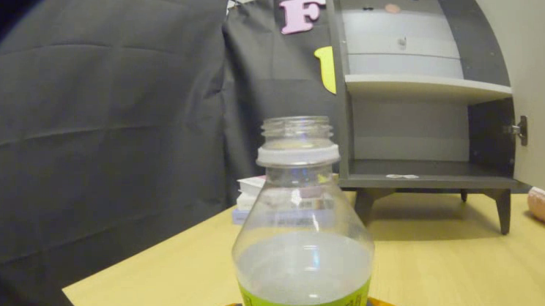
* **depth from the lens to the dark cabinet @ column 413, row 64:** 59.5 cm.
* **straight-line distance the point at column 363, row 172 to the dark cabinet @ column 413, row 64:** 48.1 cm.
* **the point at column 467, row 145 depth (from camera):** 53.9 cm.
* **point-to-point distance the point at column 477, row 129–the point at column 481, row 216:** 28.3 cm.
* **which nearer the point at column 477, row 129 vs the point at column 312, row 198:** The point at column 312, row 198.
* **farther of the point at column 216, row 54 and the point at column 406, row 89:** The point at column 216, row 54.
